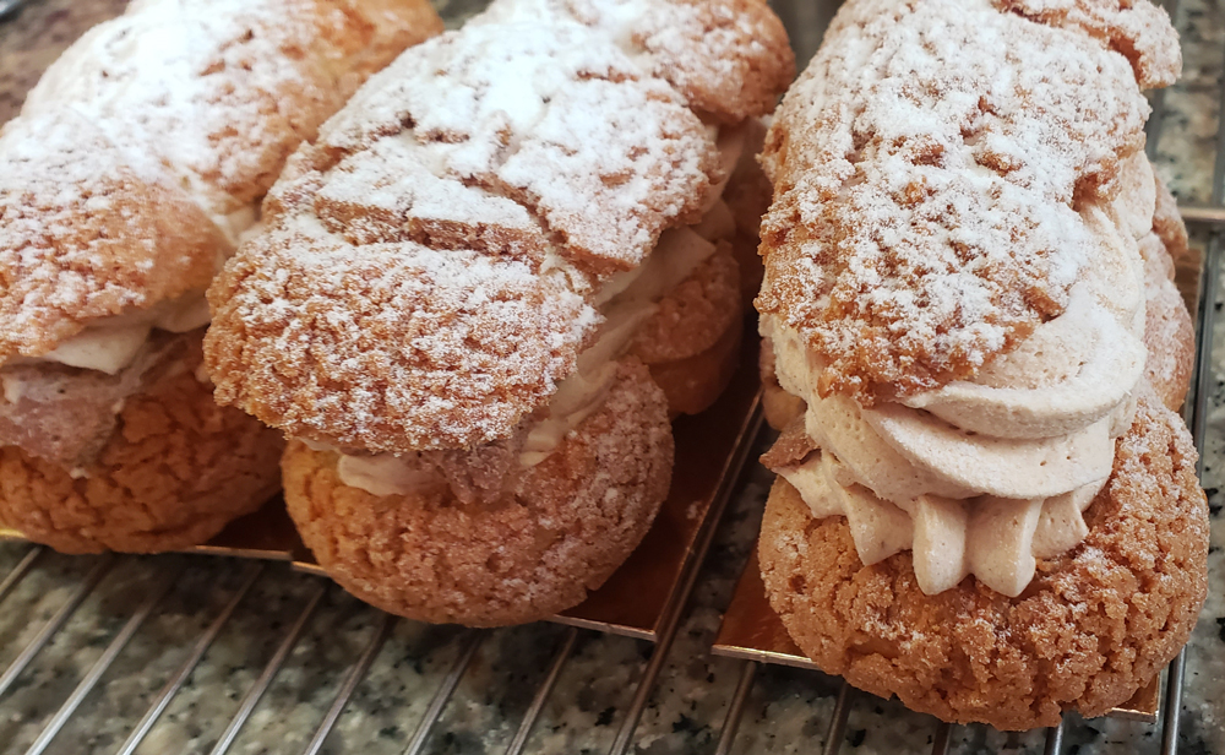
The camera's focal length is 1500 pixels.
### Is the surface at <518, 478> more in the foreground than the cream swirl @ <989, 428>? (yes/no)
No

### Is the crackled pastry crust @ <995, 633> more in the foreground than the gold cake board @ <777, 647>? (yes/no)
Yes

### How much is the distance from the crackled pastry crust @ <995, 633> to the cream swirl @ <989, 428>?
Around 2.7 cm, point to point.

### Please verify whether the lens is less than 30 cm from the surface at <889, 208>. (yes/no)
Yes

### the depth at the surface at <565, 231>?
Maybe 21.5 cm.

